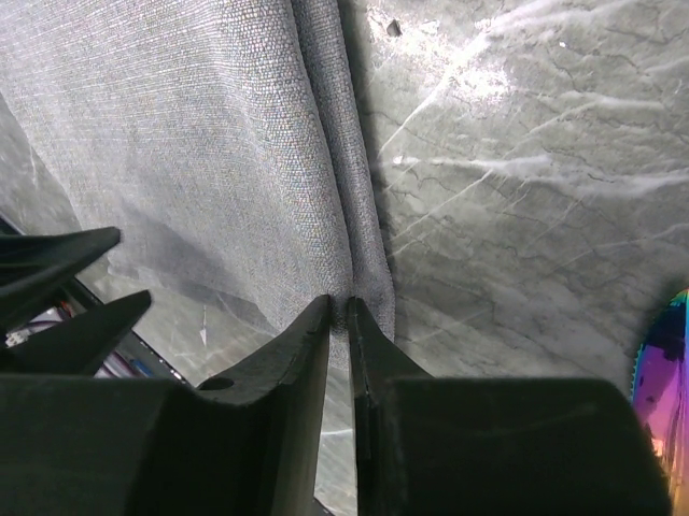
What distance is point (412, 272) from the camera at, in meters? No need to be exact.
0.15 m

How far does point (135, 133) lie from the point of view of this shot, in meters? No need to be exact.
0.20 m

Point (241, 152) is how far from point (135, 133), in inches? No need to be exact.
3 in

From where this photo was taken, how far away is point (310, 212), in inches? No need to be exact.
5 in

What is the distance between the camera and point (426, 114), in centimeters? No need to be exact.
11 cm

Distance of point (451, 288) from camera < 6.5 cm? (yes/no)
no

